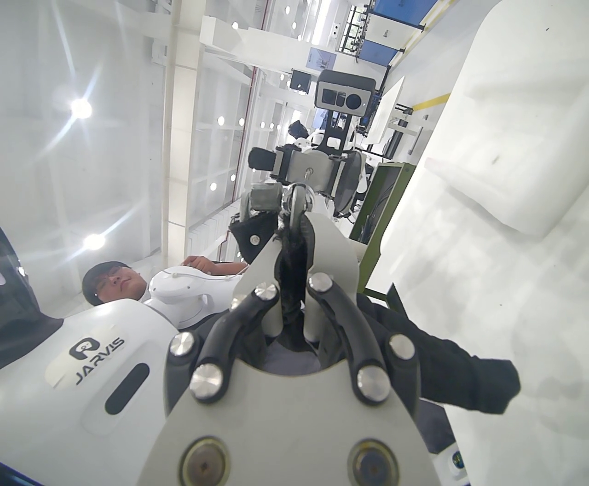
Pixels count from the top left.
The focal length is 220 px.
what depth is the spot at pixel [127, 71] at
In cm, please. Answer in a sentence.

The spot at pixel [127, 71] has a depth from the camera of 318cm.

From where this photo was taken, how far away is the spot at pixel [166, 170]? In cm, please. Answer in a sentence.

Measured from the camera, the spot at pixel [166, 170] is 423cm away.

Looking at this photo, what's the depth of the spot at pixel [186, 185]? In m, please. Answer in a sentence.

Measured from the camera, the spot at pixel [186, 185] is 4.36m away.

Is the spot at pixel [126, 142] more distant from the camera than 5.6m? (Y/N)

N

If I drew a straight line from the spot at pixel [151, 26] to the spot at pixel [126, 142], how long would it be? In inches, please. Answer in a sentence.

The segment joining the spot at pixel [151, 26] and the spot at pixel [126, 142] has a length of 74in.

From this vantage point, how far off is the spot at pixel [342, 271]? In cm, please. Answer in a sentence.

The z-distance from the camera to the spot at pixel [342, 271] is 10cm.

